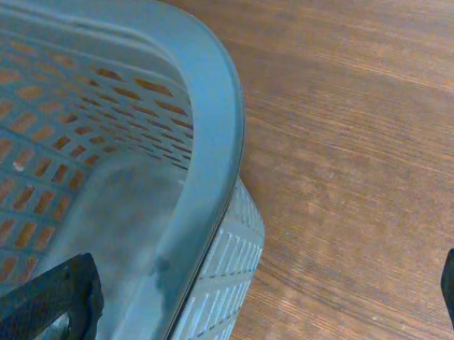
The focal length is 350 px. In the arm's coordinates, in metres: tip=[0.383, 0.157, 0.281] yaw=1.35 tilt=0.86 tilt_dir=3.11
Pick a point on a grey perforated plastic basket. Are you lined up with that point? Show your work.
Grey perforated plastic basket: pixel (82, 190)
Spot straight below the gripper: (332, 283)
Gap right in the picture ≈ -0.278 m
Gap up in the picture ≈ 0.096 m
Picture right, in the arm's axes = (cos(yaw), sin(yaw)) = (cos(1.35), sin(1.35)) = (0.219, 0.976)
Picture up, in the arm's axes = (-sin(yaw), cos(yaw)) = (-0.976, 0.219)
Move = gap right · picture right + gap up · picture up = -0.278 · (0.219, 0.976) + 0.096 · (-0.976, 0.219) = (-0.155, -0.250) m
Target = tip + move = (0.383, 0.157) + (-0.155, -0.250) = (0.228, -0.093) m
Length of the move = √((-0.155)² + (-0.250)²) = 0.294 m
Lined up (within 0.02 m)? 0.294 ≥ 0.02, so no
